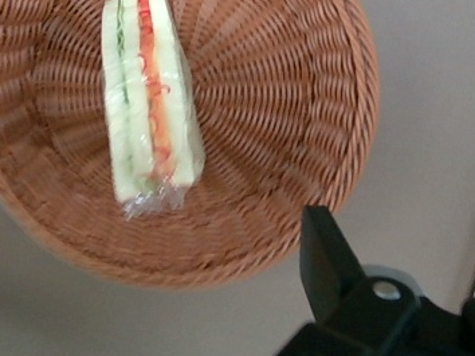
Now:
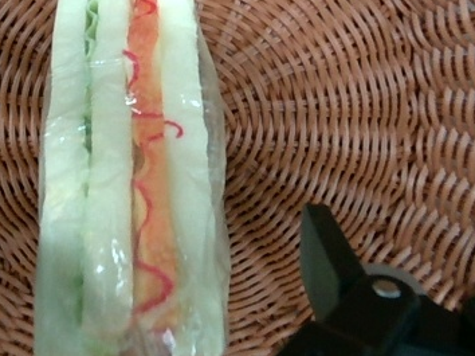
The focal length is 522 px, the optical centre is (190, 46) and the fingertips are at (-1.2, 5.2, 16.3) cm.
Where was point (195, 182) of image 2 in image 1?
[177, 111]
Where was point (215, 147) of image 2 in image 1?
[184, 96]
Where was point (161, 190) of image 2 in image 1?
[161, 116]
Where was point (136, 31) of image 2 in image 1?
[143, 43]
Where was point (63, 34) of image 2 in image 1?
[107, 48]
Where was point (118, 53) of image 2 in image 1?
[136, 55]
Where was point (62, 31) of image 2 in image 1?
[106, 46]
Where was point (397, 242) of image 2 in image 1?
[308, 145]
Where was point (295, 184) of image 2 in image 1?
[245, 117]
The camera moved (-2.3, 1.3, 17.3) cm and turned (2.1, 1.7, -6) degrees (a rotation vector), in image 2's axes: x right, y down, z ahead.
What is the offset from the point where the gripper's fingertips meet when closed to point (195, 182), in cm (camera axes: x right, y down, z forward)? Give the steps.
Match in image 1: (177, 111)
Lens distortion: small
Without the rotation = (177, 111) rotated by (-2.1, -1.7, 6) degrees = (154, 128)
Shift in y = 128 - 182 = -54 px
Pixels from centre = 128 - 46 = 82 px
Depth = (focal length * move down - pixels from centre * move ahead) / shift = (522 * 1.3 - 82 * 17.3) / (-54) = (678.6 - 1418.6) / (-54) = -740 / (-54) = 13.7 cm
Right of the camera = (x - centre x) * depth / focal length = (195 - 190) * 13.7 / 522 = 0.1 cm
Down from the camera = (y - centre y) * depth / focal length = (182 - 46) * 13.7 / 522 = 3.6 cm
Offset = (right, down, depth) - fingertips = (0.1, 3.6, 13.7) - (-1.2, 5.2, 16.3) = (1.3, -1.6, -2.6) cm
Between the fingers? no
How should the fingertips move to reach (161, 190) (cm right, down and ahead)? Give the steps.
Match in image 1: (161, 116)
Lens distortion: small
Without the rotation = (161, 116) rotated by (-2.1, -1.7, 6) degrees = (137, 131)
Shift in y = 131 - 190 = -59 px
Pixels from centre = 131 - 46 = 85 px
Depth = (focal length * move down - pixels from centre * move ahead) / shift = (522 * 1.3 - 85 * 17.3) / (-59) = (678.6 - 1470.5) / (-59) = -791.9 / (-59) = 13.4 cm
Right of the camera = (x - centre x) * depth / focal length = (161 - 190) * 13.4 / 522 = -0.7 cm
Down from the camera = (y - centre y) * depth / focal length = (190 - 46) * 13.4 / 522 = 3.7 cm
Offset = (right, down, depth) - fingertips = (-0.7, 3.7, 13.4) - (-1.2, 5.2, 16.3) = (0.5, -1.5, -2.9) cm
Between the fingers? no
